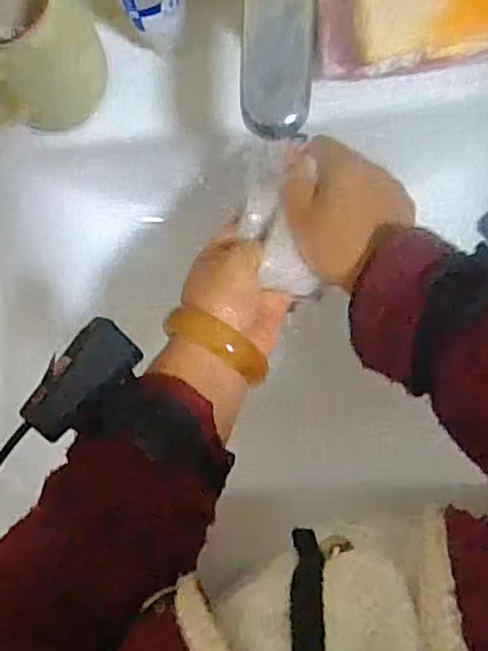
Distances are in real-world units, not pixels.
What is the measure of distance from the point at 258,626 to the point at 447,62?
0.397 meters

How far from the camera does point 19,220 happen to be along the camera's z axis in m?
0.513

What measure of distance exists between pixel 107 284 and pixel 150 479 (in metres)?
0.273

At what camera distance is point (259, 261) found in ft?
1.416

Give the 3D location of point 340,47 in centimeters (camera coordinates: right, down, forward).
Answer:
(6.6, -19.5, 48.7)

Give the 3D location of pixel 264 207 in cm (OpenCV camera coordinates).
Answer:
(1.3, -8.2, 47.0)

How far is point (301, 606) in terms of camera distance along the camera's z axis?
9.23 inches

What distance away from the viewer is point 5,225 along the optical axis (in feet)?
1.666

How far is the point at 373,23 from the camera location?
460mm

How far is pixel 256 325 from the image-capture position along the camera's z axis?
0.418 metres

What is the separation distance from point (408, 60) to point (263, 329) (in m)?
0.209

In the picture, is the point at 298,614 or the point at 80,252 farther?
the point at 80,252

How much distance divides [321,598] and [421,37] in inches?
14.75

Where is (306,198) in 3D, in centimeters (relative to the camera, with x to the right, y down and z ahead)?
(4.0, -8.2, 44.5)

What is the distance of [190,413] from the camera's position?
1.174 ft

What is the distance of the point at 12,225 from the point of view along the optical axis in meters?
0.511

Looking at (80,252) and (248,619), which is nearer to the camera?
(248,619)

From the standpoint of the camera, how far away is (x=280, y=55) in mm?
367

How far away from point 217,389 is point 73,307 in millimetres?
224
